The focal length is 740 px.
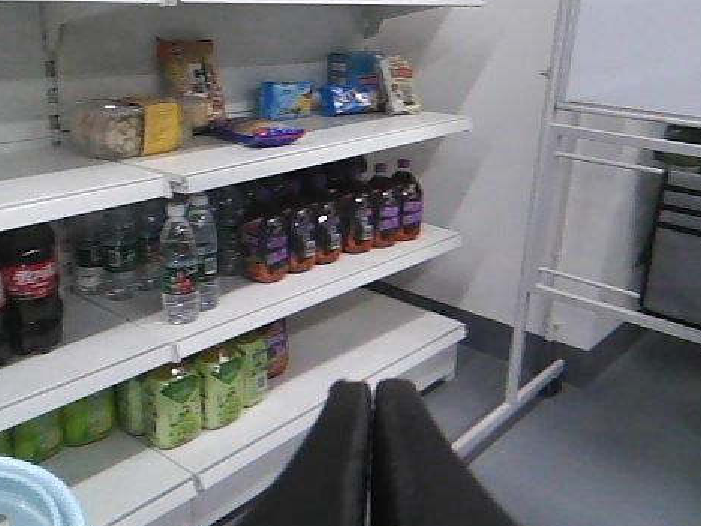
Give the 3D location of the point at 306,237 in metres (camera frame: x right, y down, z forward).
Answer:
(-0.096, -0.055, 1.599)

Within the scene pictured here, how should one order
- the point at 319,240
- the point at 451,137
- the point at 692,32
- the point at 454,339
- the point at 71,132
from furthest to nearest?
the point at 451,137 > the point at 454,339 > the point at 319,240 > the point at 71,132 > the point at 692,32

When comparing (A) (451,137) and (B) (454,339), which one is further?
(A) (451,137)

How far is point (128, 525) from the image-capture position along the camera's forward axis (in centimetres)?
126.4

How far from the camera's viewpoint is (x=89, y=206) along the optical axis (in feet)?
3.643

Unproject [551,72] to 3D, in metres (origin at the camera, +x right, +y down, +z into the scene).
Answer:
(0.406, -0.385, 1.484)

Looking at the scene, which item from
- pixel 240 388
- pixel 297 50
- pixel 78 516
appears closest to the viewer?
pixel 78 516

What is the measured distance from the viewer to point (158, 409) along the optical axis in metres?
1.400

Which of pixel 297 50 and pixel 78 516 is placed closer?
pixel 78 516

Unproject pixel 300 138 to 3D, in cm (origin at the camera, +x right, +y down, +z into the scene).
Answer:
(-10.4, -25.6, 152.2)

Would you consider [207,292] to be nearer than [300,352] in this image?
Yes

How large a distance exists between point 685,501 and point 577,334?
1.710 feet

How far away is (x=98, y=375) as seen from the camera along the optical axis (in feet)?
3.975

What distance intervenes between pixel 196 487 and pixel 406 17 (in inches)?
53.96

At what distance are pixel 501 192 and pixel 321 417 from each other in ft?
6.494

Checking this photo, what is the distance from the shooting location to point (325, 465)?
89mm

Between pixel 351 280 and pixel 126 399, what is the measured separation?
1.690 feet

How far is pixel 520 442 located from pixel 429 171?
2.702 ft

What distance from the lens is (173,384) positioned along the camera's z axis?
1.396m

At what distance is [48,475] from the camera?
33.9 cm

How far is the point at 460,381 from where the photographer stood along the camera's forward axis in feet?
6.699

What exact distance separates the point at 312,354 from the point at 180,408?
1.489ft

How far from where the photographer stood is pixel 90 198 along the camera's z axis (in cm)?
111.1
